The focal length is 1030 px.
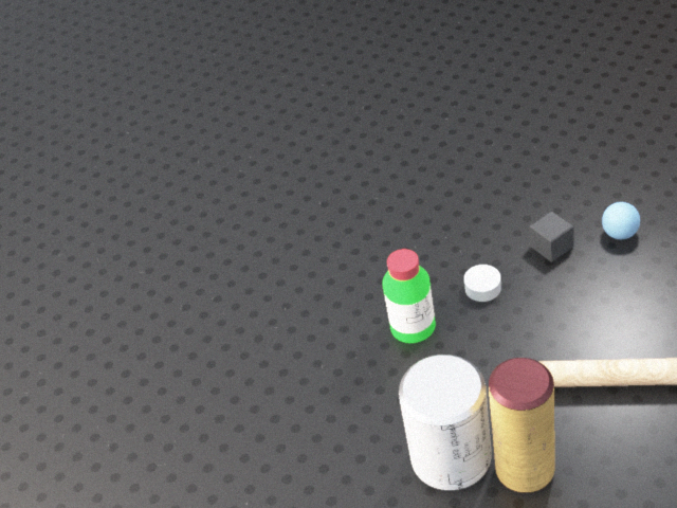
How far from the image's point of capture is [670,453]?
91.9cm

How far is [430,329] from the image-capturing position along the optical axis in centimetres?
105.1

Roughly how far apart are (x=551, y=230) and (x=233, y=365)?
362mm

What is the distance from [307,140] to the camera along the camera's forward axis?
130.7cm

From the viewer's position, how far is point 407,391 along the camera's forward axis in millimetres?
877

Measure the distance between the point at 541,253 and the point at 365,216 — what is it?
0.21 metres

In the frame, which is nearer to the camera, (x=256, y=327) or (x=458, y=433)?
(x=458, y=433)

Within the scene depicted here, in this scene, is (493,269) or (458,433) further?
(493,269)

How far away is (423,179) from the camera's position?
1.22 meters

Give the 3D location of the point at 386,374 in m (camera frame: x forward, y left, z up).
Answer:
(1.031, -0.048, -0.120)

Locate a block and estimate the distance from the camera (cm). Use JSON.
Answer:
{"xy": [551, 236], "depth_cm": 108.1}

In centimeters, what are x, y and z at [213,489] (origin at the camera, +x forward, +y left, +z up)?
(97.0, 11.7, -21.9)

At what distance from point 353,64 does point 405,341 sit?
0.50m

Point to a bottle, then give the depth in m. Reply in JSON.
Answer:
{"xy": [408, 297], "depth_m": 1.005}

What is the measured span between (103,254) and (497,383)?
0.56m

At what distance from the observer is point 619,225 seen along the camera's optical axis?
1081 mm

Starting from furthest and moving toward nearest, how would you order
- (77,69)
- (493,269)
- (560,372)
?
(77,69)
(493,269)
(560,372)

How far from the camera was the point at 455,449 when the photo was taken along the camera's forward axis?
877 millimetres

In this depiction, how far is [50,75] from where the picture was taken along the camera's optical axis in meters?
1.50

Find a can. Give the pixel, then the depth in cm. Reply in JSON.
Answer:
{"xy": [523, 423], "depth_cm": 83.5}
